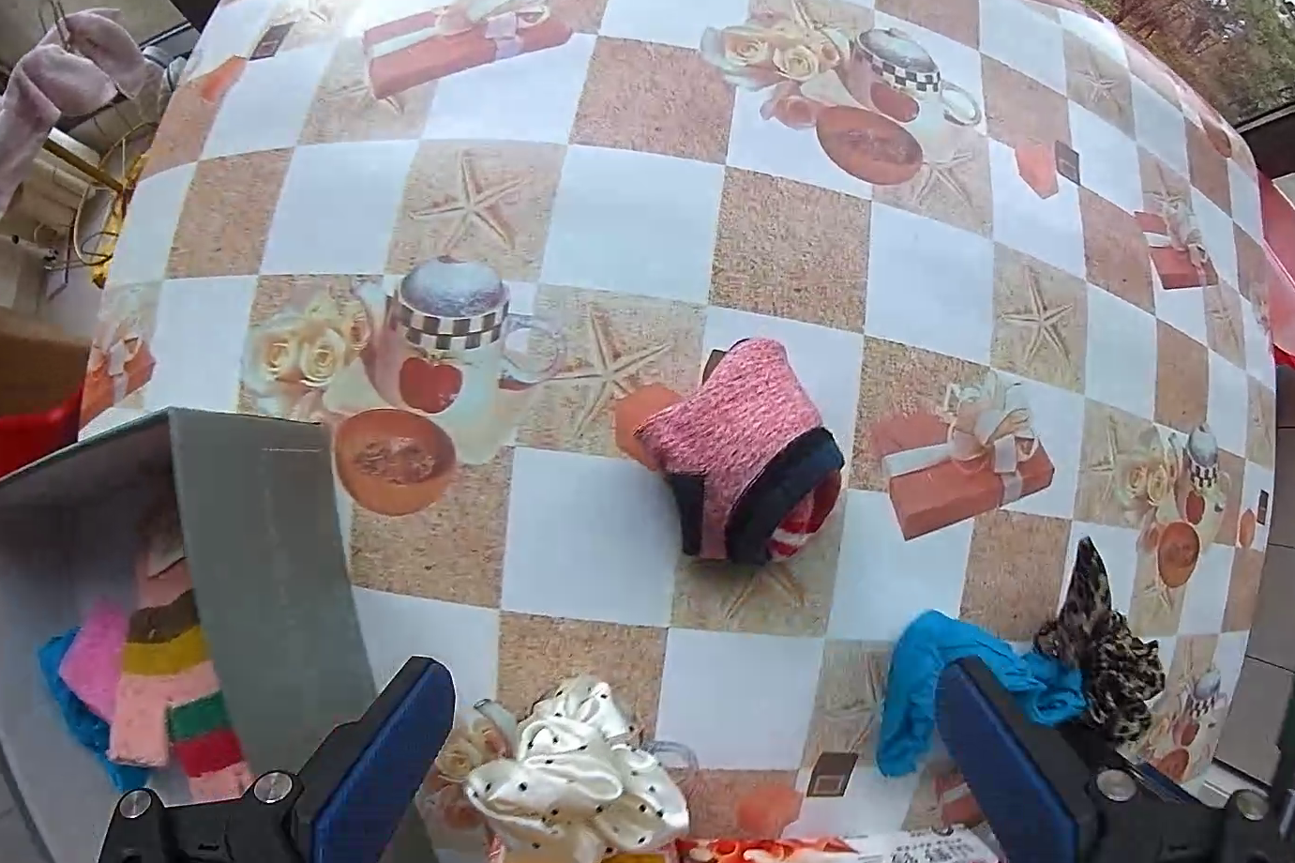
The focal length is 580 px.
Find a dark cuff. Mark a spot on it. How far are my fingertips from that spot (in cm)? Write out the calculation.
Where the fingertips would meet: pixel (692, 649), depth ≈ 13.1 cm
Dark cuff: pixel (780, 496), depth ≈ 17.2 cm
Forward = object depth − fingertip depth = 17.2 − 13.1 = 4.1 cm
Right of the fingertips ≈ 2.6 cm
Down from the fingertips ≈ -3.5 cm
Distance = √(forward² + right² + down²) = √(4.1² + 2.6² + (-3.5)²) = 6.0 cm
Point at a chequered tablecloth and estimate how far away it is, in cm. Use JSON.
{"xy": [613, 93], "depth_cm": 19.7}
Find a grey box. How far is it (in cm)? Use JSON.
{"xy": [258, 570], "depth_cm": 13.4}
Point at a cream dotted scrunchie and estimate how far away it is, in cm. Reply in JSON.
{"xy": [573, 781], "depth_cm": 15.8}
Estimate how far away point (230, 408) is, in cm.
18.5
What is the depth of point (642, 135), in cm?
20.1
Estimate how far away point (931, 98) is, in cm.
21.6
